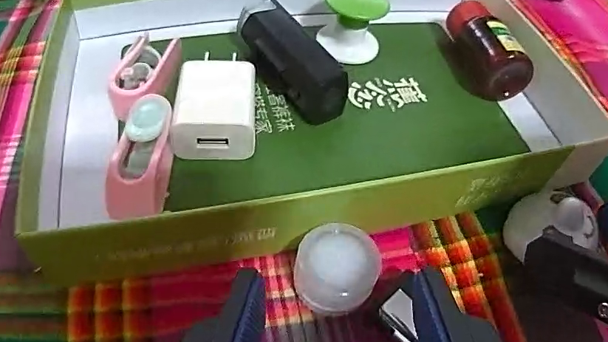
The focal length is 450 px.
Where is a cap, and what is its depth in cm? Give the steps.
Pixel: (337, 265)
Edges: (323, 315), (349, 225)
Apparent span = √((349 - 323)² + (315 - 225)²) = 94 px
Actual span ≈ 3.0 cm
Distance from the camera = focal length · actual span / apparent span = 450 · 3.0 / 94 = 14.4 cm
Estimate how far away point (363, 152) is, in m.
0.193
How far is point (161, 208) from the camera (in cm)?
15.3
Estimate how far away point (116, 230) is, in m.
0.118
